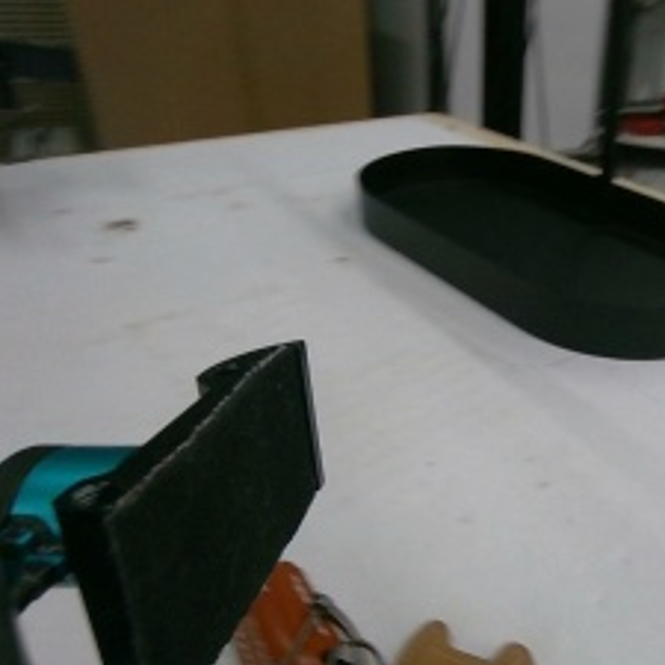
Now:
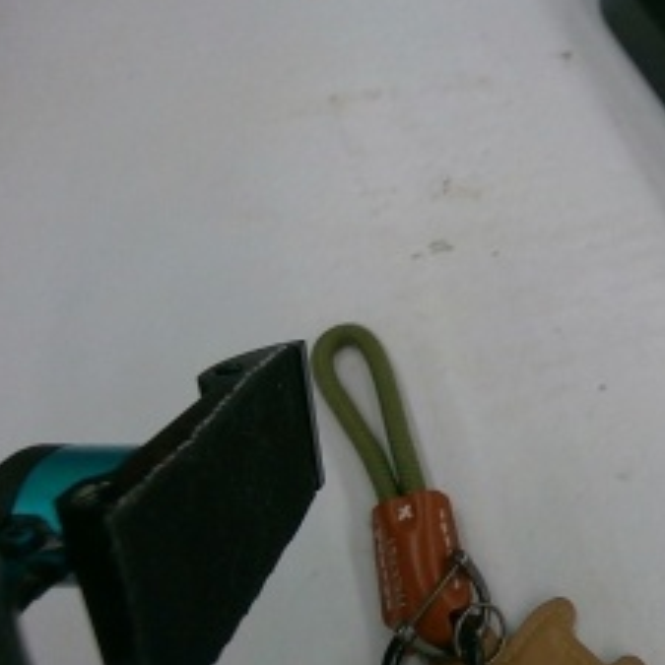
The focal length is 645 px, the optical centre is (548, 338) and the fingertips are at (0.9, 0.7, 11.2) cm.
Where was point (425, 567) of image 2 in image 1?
[286, 627]
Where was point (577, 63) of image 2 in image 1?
[353, 262]
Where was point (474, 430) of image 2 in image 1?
[316, 523]
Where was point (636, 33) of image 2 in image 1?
[400, 232]
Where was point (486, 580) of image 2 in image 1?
[353, 623]
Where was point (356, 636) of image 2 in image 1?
out of view
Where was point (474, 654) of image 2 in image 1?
out of view
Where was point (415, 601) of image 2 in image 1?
[282, 655]
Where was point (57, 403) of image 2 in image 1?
out of view
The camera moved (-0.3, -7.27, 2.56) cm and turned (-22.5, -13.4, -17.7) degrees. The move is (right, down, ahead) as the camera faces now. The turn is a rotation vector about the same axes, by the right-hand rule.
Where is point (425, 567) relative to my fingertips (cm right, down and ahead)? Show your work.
Match in image 1: (286, 627)
Lens distortion: small
With the camera's turn undone = (286, 627) rotated by (22.5, 13.4, 17.7) degrees = (432, 292)
Disparity in y = 292 - 567 = -275 px
Pixels from centre = 292 - 338 = -46 px
Depth = (focal length * move down - pixels from centre * move ahead) / disparity = (645 * (-7.27) - (-46) * 2.56) / (-275) = (-4689.15 - (-117.76)) / (-275) = -4571.39 / (-275) = 16.6 cm
Right of the camera = (x - centre x) * depth / focal length = (425 - 548) * 16.6 / 645 = -3.2 cm
Down from the camera = (y - centre y) * depth / focal length = (567 - 338) * 16.6 / 645 = 5.9 cm
Offset = (right, down, depth) - fingertips = (-3.2, 5.9, 16.6) - (0.9, 0.7, 11.2) = (-4.1, 5.2, 5.4) cm
Is that point where the fingertips would close? no
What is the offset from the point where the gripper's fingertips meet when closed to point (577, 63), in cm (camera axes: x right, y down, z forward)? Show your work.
Match in image 1: (353, 262)
Lens distortion: small
With the camera's turn undone = (353, 262) rotated by (22.5, 13.4, 17.7) degrees = (570, -52)
Disparity in y = -52 - 63 = -115 px
Pixels from centre = -52 - 338 = -390 px
Depth = (focal length * move down - pixels from centre * move ahead) / disparity = (645 * (-7.27) - (-390) * 2.56) / (-115) = (-4689.15 - (-998.4)) / (-115) = -3690.75 / (-115) = 32.1 cm
Right of the camera = (x - centre x) * depth / focal length = (577 - 548) * 32.1 / 645 = 1.4 cm
Down from the camera = (y - centre y) * depth / focal length = (63 - 338) * 32.1 / 645 = -13.7 cm
Offset = (right, down, depth) - fingertips = (1.4, -13.7, 32.1) - (0.9, 0.7, 11.2) = (0.5, -14.4, 20.9) cm
Is that point where the fingertips would close? no
